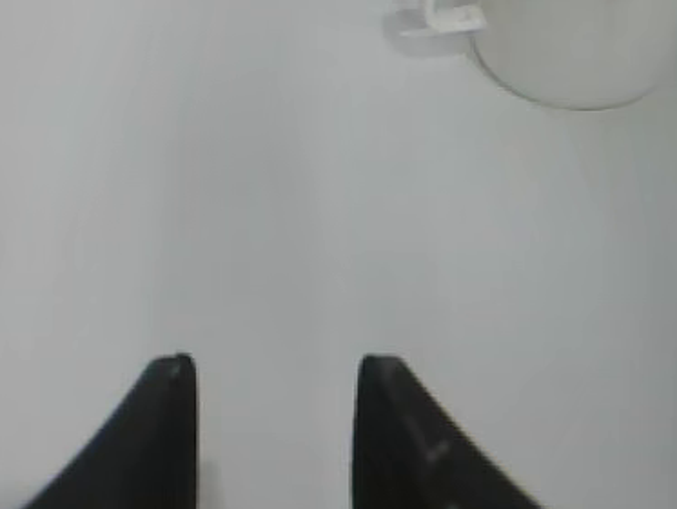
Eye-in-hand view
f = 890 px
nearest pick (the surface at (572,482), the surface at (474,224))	the surface at (572,482)
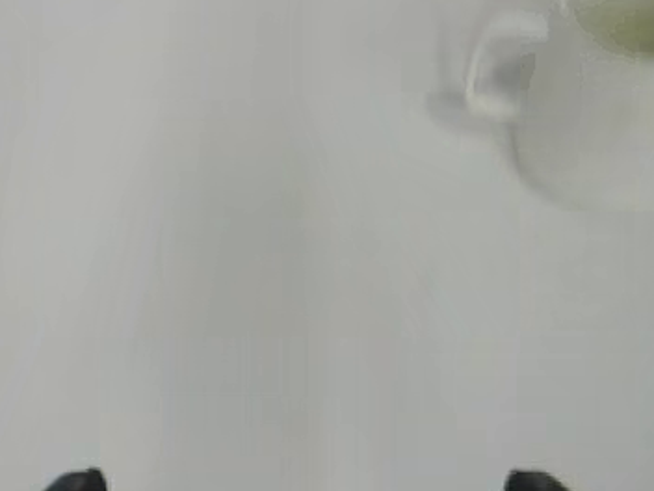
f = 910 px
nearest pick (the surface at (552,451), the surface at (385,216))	the surface at (552,451)
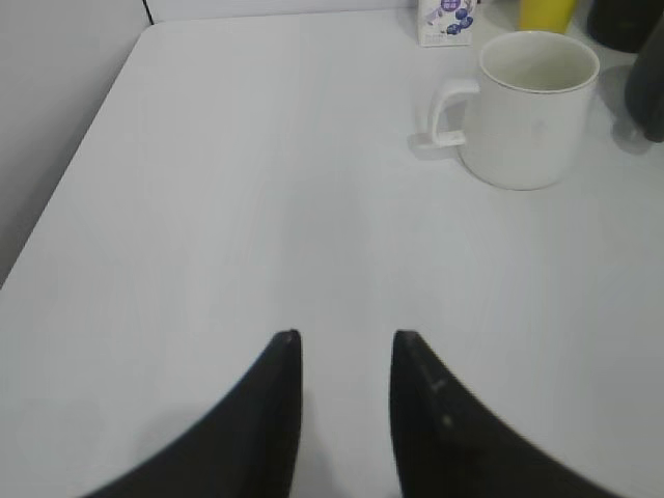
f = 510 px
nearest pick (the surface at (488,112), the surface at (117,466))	the surface at (117,466)
